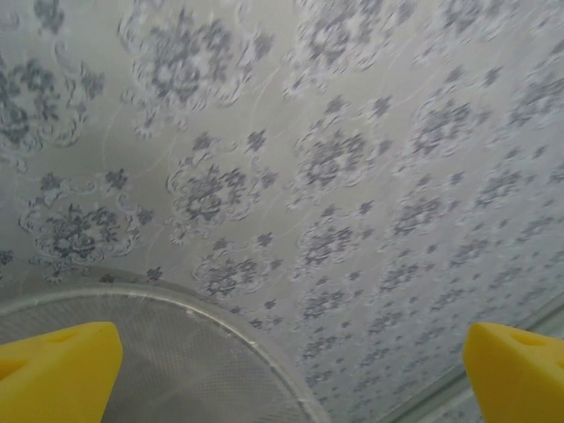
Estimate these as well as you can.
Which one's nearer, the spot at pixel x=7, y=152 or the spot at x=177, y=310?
the spot at pixel x=7, y=152
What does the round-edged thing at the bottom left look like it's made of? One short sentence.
It looks like a fine grey mesh with a smooth rim.
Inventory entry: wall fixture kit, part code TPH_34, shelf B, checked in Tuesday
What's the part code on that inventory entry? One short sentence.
The part code is TPH_34.
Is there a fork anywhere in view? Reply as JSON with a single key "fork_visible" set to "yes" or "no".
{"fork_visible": "no"}
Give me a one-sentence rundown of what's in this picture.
A pale surface with a repeating grey floral pattern fills most of the view, with a rounded grey object at the lower left and yellow gripper fingers at both sides.
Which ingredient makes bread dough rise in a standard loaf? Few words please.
Yeast
